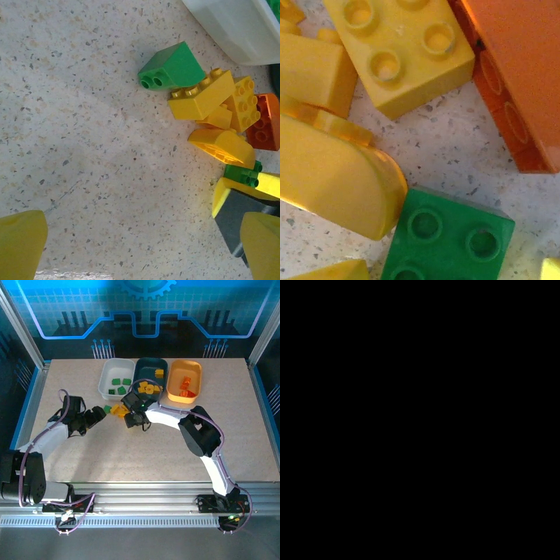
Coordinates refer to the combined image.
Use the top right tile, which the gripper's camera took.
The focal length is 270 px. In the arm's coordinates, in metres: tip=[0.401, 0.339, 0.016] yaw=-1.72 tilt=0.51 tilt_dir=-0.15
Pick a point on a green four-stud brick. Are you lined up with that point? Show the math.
Green four-stud brick: at (445, 264)
Where the gripper would land: (454, 272)
Gap right in the image ≈ -0.002 m
Gap up in the image ≈ 0.008 m
Image right, in the arm's axes = (cos(yaw), sin(yaw)) = (cos(-1.72), sin(-1.72)) = (-0.149, -0.989)
Image up, in the arm's axes = (-sin(yaw), cos(yaw)) = (0.989, -0.149)
Move = gap right × image right + gap up × image up = -0.002 × (-0.149, -0.989) + 0.008 × (0.989, -0.149) = (0.008, 0.001) m
Goal = tip + move = (0.401, 0.339) + (0.008, 0.001) = (0.409, 0.340) m
Length of the move = √(0.008² + 0.001²) = 0.008 m
Lined up (within 0.02 m)? 0.008 < 0.02, so yes
